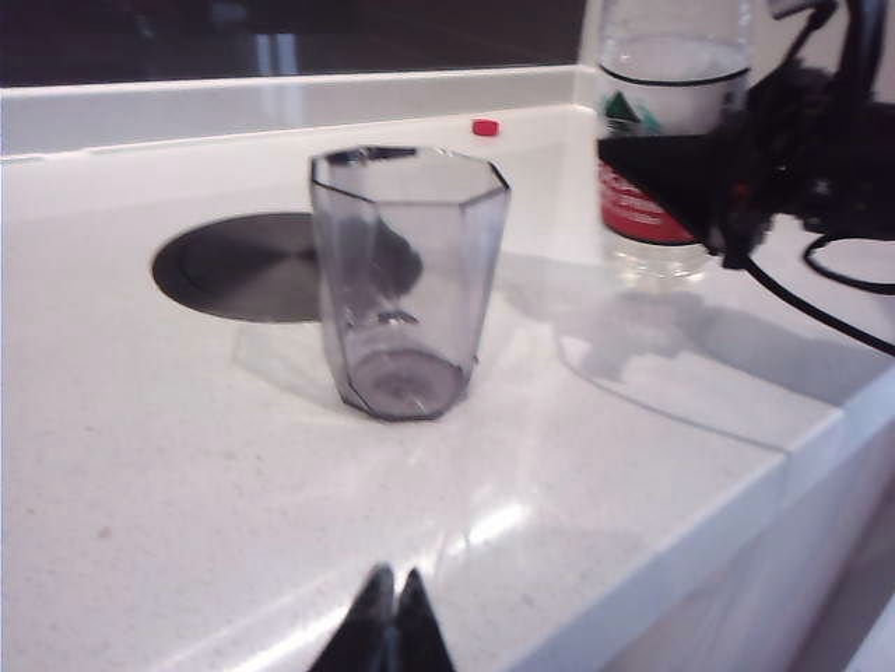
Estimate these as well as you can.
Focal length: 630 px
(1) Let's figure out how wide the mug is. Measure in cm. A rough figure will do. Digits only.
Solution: 7
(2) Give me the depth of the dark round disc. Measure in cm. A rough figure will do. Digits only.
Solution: 40
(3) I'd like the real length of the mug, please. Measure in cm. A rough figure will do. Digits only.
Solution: 12
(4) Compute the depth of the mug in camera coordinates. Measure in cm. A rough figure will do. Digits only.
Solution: 25
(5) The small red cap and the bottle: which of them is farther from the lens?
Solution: small red cap
